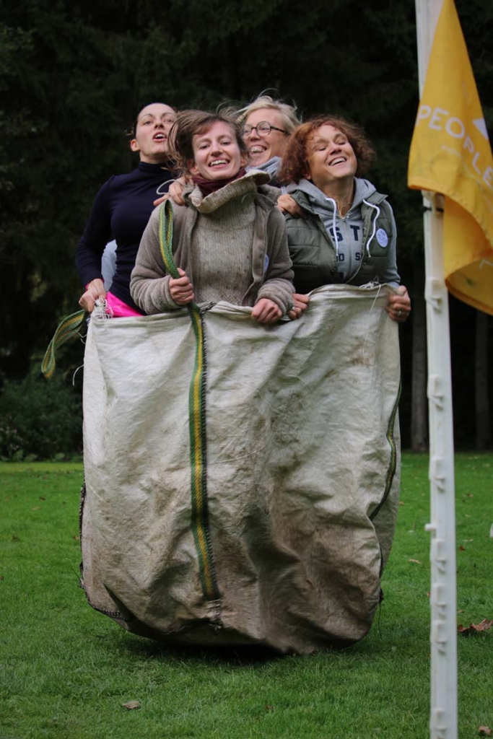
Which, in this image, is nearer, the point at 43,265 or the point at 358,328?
the point at 358,328

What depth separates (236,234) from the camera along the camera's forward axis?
8.30m

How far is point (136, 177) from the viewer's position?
9.98 meters

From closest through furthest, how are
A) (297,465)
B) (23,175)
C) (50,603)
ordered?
(297,465)
(50,603)
(23,175)

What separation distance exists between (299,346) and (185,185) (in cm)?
91

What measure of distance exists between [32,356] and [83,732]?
36.0 meters

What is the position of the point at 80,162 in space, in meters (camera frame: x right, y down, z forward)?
(-3.06, -3.81, 35.93)

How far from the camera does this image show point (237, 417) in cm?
776

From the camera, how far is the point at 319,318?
8.29 metres

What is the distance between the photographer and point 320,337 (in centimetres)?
830

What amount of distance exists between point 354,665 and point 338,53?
29.1 metres

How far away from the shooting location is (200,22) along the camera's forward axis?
34.5 m

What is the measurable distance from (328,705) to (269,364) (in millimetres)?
1470

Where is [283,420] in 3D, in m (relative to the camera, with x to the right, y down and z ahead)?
(0.15, 0.21, 8.18)

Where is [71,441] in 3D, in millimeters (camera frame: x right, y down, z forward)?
(-3208, 1313, 35687)

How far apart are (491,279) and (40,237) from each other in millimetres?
29995

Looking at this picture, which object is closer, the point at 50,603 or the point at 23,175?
the point at 50,603

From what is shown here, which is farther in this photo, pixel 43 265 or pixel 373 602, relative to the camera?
pixel 43 265

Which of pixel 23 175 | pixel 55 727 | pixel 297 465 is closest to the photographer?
pixel 55 727

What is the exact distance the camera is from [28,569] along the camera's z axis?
41.2 feet

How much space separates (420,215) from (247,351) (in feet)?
93.6

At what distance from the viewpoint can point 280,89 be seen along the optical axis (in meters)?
38.1

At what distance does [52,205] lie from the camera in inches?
1443
